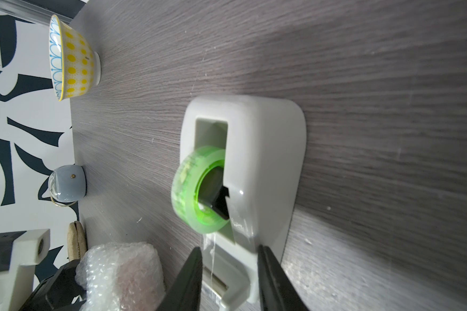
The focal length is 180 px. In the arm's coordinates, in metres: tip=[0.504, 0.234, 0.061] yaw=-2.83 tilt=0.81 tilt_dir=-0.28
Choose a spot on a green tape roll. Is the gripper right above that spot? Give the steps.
Green tape roll: pixel (195, 189)
Going straight down, the gripper lands at: (243, 250)
Error right in the picture ≈ -0.014 m
Error up in the picture ≈ 0.033 m
Picture right, in the arm's axes = (cos(yaw), sin(yaw)) = (cos(-2.83), sin(-2.83)) = (-0.952, -0.307)
Picture up, in the arm's axes = (-sin(yaw), cos(yaw)) = (0.307, -0.952)
Move = error right * picture right + error up * picture up = -0.014 * (-0.952, -0.307) + 0.033 * (0.307, -0.952) = (0.023, -0.027) m
Target = tip + move = (0.504, 0.234) + (0.023, -0.027) = (0.527, 0.207) m
Length of the move = sqrt(0.023^2 + (-0.027)^2) = 0.035 m
Lined up (within 0.02 m)? 0.035 >= 0.02, so no
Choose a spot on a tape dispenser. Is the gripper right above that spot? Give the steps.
Tape dispenser: pixel (267, 156)
Going straight down, the gripper lands at: (243, 250)
Error right in the picture ≈ 0.018 m
Error up in the picture ≈ 0.049 m
Picture right, in the arm's axes = (cos(yaw), sin(yaw)) = (cos(-2.83), sin(-2.83)) = (-0.952, -0.307)
Picture up, in the arm's axes = (-sin(yaw), cos(yaw)) = (0.307, -0.952)
Move = error right * picture right + error up * picture up = 0.018 * (-0.952, -0.307) + 0.049 * (0.307, -0.952) = (-0.002, -0.052) m
Target = tip + move = (0.504, 0.234) + (-0.002, -0.052) = (0.502, 0.182) m
Length of the move = sqrt((-0.002)^2 + (-0.052)^2) = 0.052 m
Lined up (within 0.02 m)? 0.052 >= 0.02, so no
